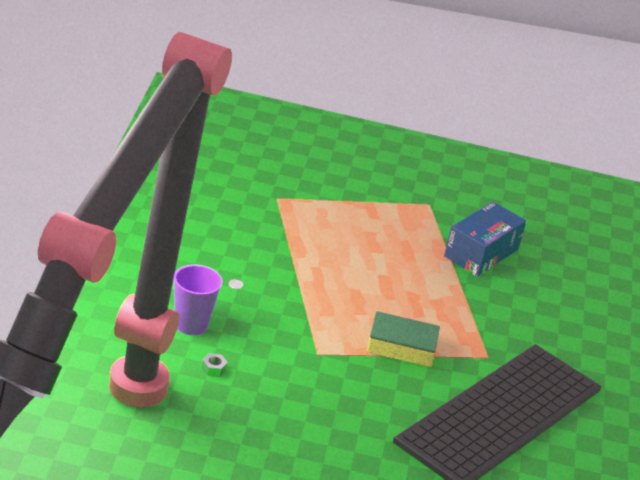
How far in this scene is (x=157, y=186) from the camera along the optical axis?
7.560 ft

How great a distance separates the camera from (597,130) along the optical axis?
518.2 centimetres

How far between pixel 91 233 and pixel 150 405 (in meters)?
0.522

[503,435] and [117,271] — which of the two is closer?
[503,435]

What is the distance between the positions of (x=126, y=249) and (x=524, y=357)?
661 mm

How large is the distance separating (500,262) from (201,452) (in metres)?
0.743

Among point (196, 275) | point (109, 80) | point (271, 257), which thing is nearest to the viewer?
point (196, 275)

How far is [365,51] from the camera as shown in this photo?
535.2 centimetres

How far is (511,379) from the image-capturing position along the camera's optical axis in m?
2.624

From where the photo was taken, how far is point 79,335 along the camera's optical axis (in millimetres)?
2567

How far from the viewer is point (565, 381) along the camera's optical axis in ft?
8.667

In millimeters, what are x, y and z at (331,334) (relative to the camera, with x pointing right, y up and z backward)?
(18, -147, -2667)

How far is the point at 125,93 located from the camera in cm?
490.7

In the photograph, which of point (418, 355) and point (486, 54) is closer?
point (418, 355)

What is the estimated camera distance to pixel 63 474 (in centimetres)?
232.0

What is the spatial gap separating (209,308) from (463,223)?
515 mm

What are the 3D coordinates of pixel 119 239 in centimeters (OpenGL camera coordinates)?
(-32.7, 0.1, -278.4)
